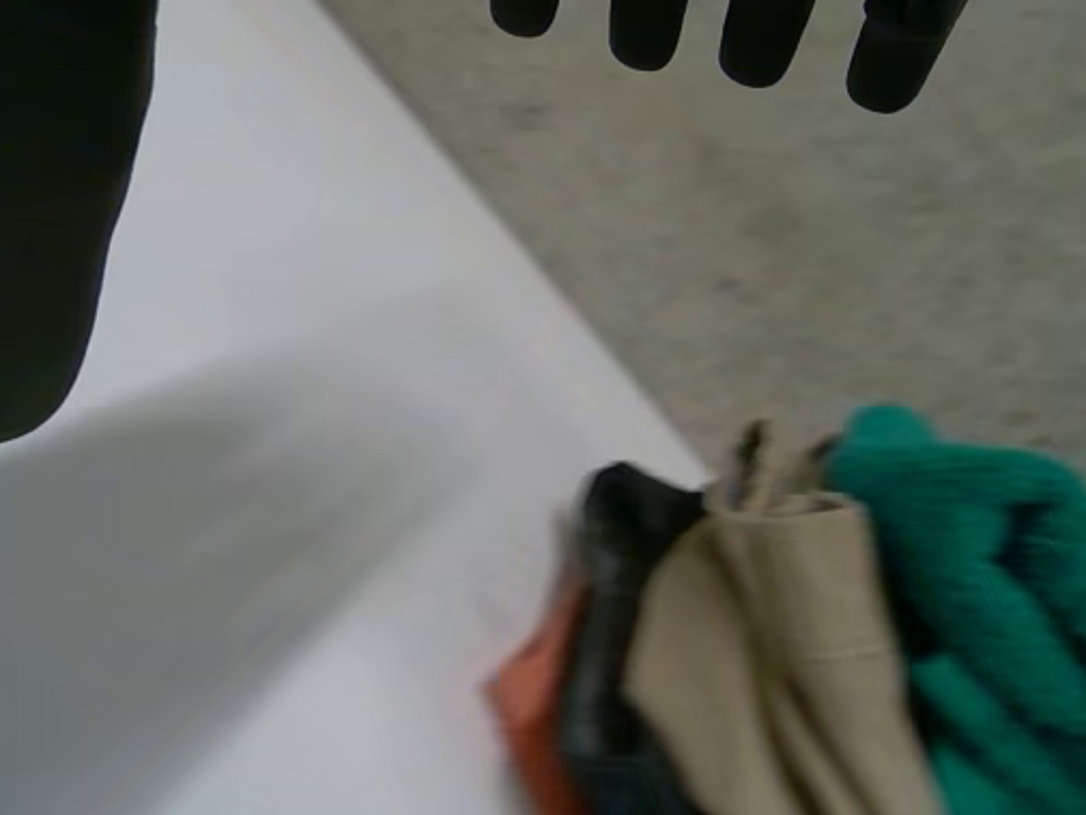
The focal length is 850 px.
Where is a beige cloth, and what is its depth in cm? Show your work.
Location: (764, 663)
Edge pixels: (660, 739), (897, 649)
Size in the image = √((897 - 660)² + (739 - 649)²) = 254 px
Real size ≈ 6.9 cm
Distance from the camera = focal length · real size / size in the image = 850 · 6.9 / 254 = 23.1 cm
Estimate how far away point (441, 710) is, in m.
0.273
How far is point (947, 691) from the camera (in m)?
0.223
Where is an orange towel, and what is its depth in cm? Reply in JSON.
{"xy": [525, 689], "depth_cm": 28.1}
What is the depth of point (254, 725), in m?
0.217
